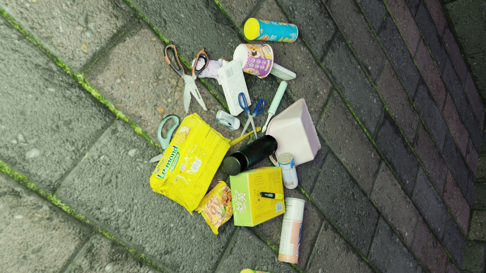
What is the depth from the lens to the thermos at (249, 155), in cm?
107.6
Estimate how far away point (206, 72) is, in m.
1.022
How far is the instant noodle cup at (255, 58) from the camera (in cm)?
112.9
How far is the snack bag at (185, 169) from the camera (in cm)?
94.7
